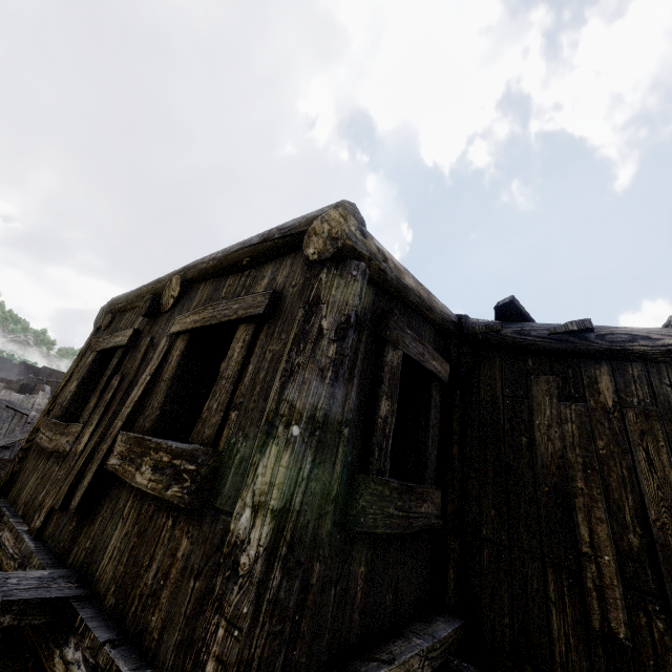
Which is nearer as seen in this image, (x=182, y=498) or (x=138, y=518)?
(x=182, y=498)

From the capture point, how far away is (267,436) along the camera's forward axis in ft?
5.81

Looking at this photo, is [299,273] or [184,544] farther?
[299,273]

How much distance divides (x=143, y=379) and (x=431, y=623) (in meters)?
3.09

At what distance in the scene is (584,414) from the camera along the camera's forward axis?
2.98 m

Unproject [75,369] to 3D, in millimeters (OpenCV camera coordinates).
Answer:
(-3658, 464, 4711)

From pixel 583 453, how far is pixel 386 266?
7.53 ft

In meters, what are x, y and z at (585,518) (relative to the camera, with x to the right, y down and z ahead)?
(1.94, 1.42, 2.62)

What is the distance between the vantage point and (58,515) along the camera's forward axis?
9.38ft

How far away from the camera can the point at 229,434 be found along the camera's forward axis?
2.02m

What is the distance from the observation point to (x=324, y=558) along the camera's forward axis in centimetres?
179

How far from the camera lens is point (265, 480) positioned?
165 centimetres

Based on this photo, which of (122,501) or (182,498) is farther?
(122,501)

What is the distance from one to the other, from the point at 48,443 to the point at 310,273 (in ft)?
12.0

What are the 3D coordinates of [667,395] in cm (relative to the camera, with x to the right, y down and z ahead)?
(269, 48, 272)

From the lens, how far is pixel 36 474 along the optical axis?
3.71 m

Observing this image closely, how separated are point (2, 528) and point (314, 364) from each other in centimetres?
383

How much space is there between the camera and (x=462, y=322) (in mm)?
3979

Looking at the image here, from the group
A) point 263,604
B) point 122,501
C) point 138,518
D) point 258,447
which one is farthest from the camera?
point 122,501

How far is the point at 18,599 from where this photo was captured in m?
1.83

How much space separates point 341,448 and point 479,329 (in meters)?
2.59

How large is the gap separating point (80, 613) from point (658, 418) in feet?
13.7

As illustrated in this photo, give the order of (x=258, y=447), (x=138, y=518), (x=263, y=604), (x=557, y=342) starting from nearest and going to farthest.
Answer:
(x=263, y=604) < (x=258, y=447) < (x=138, y=518) < (x=557, y=342)
